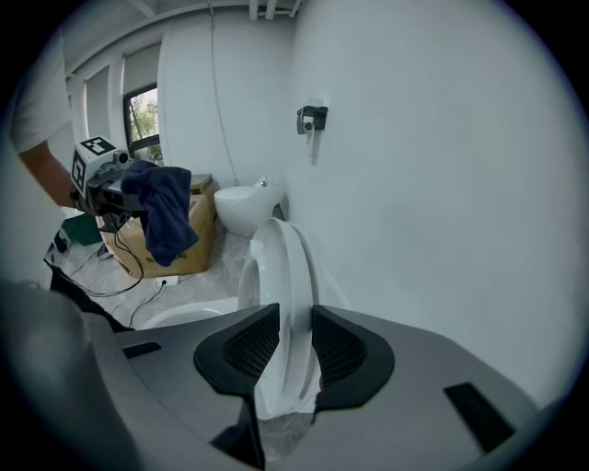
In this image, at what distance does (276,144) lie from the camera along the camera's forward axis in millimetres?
1442

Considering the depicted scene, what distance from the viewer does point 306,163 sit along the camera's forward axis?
2.760 feet

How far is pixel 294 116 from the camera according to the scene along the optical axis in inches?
39.40

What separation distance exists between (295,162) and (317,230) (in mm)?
672

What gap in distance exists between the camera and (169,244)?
0.462 feet

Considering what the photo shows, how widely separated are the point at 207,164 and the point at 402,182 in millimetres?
1885

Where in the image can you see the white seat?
[276, 277]

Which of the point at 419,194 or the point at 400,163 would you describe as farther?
the point at 400,163

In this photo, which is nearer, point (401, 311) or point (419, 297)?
point (419, 297)

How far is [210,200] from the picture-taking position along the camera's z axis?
1348 millimetres

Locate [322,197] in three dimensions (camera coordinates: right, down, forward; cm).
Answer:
(12.8, -20.1, 66.6)

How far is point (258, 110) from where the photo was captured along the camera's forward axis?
1.181m

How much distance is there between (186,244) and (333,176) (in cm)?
56.5

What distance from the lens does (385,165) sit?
0.298 meters

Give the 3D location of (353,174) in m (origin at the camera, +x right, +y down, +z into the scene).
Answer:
(0.192, -0.213, 0.424)

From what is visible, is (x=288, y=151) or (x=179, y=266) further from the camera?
(x=288, y=151)

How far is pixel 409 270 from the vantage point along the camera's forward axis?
0.258 metres

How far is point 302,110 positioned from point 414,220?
66.6cm
